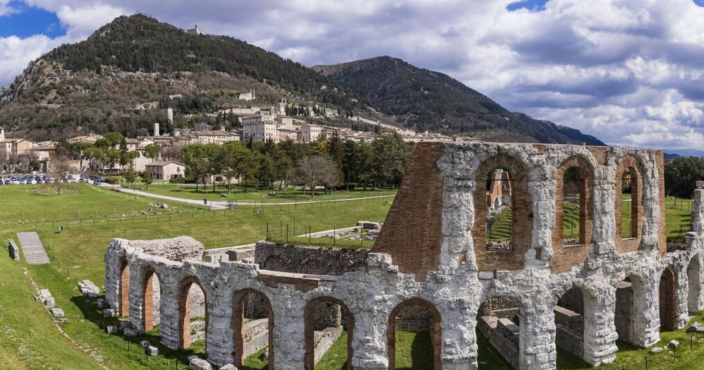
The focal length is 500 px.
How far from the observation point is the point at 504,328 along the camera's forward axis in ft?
81.9

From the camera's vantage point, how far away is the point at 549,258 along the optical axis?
848 inches

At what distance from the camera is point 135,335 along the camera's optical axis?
25.5 metres

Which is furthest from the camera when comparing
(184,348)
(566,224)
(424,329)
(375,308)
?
(566,224)

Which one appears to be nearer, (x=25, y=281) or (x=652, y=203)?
(x=652, y=203)

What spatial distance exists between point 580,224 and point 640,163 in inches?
187

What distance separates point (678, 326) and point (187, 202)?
61.5 metres

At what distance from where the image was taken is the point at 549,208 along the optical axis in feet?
70.4

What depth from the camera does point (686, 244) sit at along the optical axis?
30.0 meters

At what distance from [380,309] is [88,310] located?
19.4 m

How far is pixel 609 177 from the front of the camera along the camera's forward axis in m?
23.2

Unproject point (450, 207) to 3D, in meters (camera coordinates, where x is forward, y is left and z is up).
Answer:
(20.48, -4.00, -0.92)

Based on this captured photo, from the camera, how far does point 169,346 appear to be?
79.4 ft

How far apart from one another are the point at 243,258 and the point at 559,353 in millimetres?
21690

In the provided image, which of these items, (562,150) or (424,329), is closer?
(562,150)

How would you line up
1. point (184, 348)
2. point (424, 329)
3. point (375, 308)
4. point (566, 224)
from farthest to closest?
point (566, 224) → point (424, 329) → point (184, 348) → point (375, 308)

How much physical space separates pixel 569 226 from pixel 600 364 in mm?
26317

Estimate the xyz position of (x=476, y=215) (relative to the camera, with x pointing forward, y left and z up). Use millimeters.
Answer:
(21023, -5160, -1256)

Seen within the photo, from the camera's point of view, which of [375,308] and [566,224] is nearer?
[375,308]

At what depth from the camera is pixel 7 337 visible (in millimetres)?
21853

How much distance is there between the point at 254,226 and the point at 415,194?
136 ft

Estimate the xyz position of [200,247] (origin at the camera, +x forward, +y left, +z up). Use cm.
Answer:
(3409, 1058, -435)

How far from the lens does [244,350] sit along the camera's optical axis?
2348 cm
